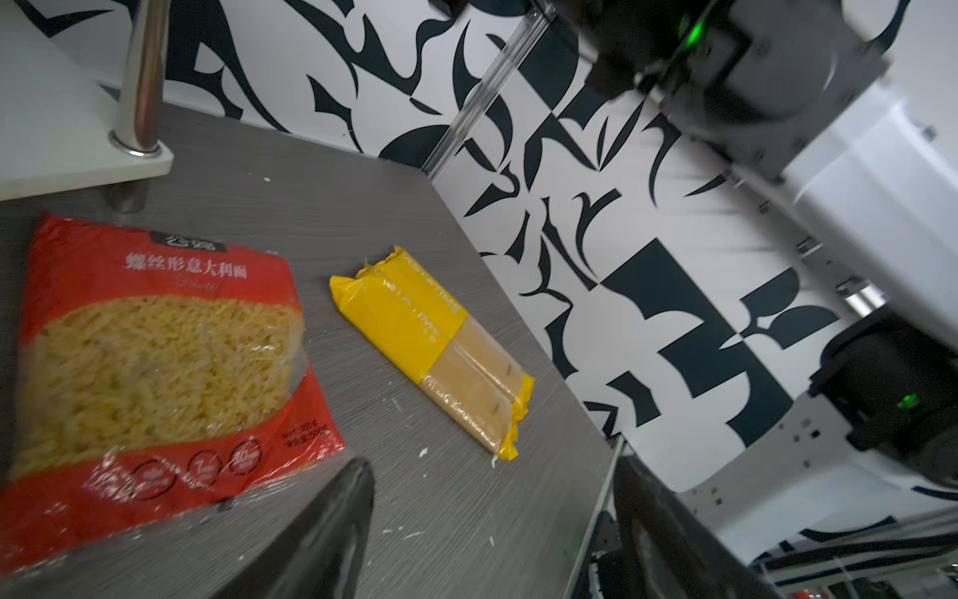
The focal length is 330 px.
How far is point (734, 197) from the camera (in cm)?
57.2
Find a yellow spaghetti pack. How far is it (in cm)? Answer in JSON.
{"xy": [407, 315], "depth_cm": 44.0}
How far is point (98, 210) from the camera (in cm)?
29.1
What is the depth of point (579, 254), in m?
0.726
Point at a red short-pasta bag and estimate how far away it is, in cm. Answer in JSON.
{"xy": [171, 404], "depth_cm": 22.2}
